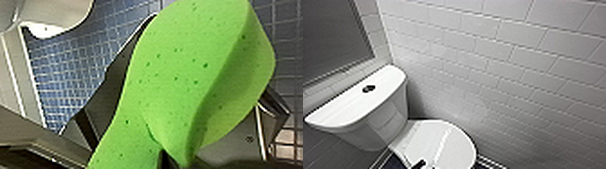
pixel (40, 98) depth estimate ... 106.5 centimeters
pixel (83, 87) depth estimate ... 84.5 centimeters
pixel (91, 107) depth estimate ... 50.8 centimeters
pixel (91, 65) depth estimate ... 78.7 centimeters
